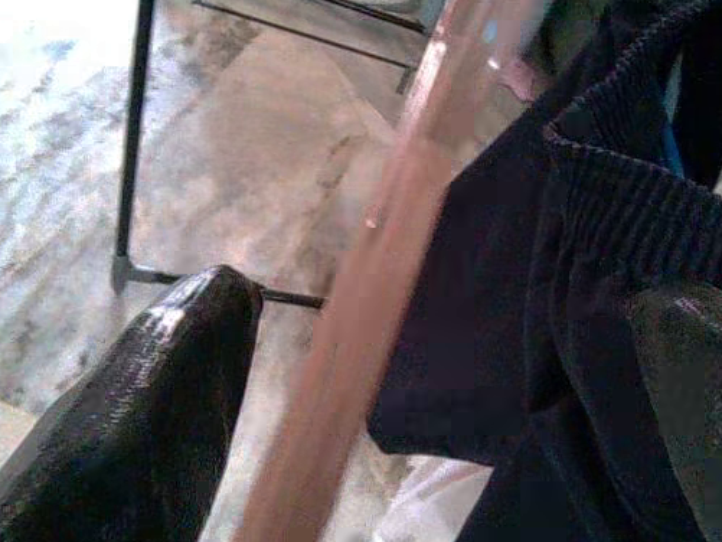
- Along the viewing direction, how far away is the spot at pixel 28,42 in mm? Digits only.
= 996
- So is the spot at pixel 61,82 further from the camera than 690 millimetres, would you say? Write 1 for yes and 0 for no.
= 1
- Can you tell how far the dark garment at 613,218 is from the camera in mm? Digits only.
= 127
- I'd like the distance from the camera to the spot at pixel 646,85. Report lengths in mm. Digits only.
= 143
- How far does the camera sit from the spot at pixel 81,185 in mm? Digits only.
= 899
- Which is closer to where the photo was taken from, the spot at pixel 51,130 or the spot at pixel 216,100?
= spot at pixel 51,130
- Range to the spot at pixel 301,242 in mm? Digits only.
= 984
